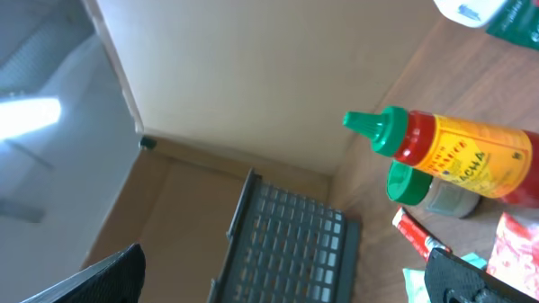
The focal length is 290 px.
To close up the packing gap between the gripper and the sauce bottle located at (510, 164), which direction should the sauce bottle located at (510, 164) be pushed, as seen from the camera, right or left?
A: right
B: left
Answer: B: left
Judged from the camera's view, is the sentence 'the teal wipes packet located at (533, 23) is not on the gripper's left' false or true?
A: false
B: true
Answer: B: true
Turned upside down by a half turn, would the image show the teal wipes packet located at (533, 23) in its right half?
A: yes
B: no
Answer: B: no
